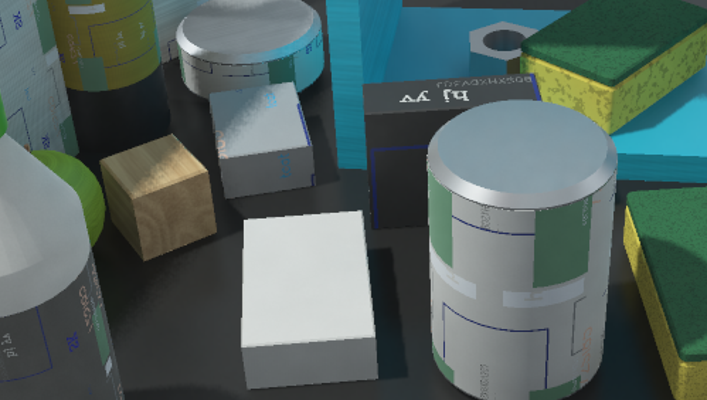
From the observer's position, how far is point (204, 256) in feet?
2.099

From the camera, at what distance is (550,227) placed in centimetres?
48.5

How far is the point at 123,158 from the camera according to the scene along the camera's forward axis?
0.641 meters

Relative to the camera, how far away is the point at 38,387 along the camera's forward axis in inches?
18.67

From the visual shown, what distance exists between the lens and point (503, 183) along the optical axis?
0.486 meters

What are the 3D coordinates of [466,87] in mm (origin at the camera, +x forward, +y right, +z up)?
(623, 54, 54)

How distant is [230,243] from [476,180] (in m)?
0.193

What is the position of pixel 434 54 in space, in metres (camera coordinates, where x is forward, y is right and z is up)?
(0.755, 0.047, 0.084)

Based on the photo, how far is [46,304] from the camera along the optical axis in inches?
18.03

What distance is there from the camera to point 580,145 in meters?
0.504

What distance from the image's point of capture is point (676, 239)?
0.582 meters

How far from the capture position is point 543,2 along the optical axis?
834 mm

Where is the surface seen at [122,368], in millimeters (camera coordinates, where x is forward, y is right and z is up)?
(578, -103, -75)
